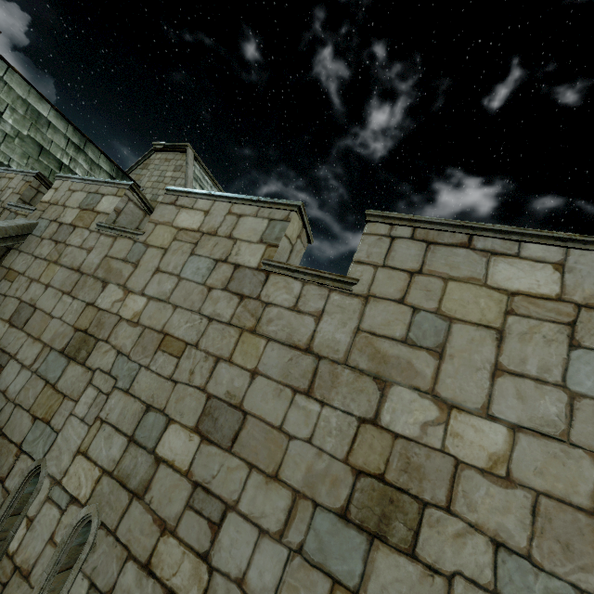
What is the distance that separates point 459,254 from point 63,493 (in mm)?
4570

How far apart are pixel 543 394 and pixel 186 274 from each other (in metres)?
3.70

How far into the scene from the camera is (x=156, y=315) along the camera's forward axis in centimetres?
363

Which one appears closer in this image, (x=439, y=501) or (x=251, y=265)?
(x=439, y=501)

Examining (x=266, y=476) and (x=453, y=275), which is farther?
(x=453, y=275)

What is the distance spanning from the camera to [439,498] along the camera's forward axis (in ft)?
6.85

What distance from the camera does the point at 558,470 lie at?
1.96m

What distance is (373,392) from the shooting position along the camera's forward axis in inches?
98.7

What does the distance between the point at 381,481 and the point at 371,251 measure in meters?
2.04

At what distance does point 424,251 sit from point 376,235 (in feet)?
1.69

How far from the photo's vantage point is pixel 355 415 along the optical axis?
8.11 ft

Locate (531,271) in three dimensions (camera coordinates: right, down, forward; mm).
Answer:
(1976, -215, 2504)

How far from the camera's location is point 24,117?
31.7 feet

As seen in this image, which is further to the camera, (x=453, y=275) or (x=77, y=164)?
(x=77, y=164)

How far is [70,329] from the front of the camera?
4.00m

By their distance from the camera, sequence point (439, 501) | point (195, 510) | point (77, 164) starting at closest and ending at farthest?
1. point (439, 501)
2. point (195, 510)
3. point (77, 164)

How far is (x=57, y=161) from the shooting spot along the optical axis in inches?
409

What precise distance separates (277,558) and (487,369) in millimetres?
2158

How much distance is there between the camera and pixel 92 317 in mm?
3961

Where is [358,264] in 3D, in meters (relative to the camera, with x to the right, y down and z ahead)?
(0.64, -0.33, 3.06)

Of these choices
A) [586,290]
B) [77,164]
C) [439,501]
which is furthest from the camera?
[77,164]

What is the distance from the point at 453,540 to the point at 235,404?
1940 mm

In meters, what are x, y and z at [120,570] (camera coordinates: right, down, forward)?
(-1.52, 2.35, 2.56)
